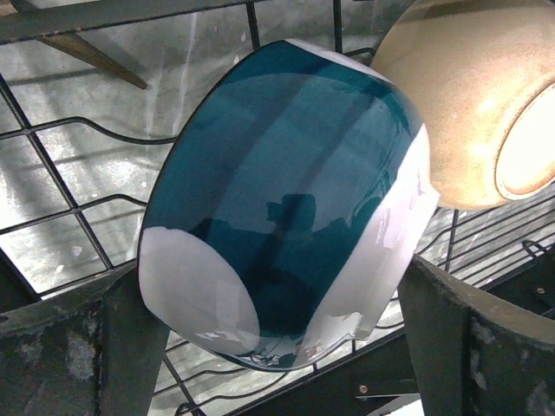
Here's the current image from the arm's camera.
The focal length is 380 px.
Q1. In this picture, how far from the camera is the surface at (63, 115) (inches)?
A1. 6.4 in

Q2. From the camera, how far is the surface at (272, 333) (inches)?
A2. 3.6 in

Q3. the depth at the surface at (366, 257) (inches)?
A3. 3.6 in

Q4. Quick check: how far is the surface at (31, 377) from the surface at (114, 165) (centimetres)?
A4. 12.7 cm

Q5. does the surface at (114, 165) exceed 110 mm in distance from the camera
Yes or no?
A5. yes

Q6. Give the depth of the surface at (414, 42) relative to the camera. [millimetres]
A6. 145 mm

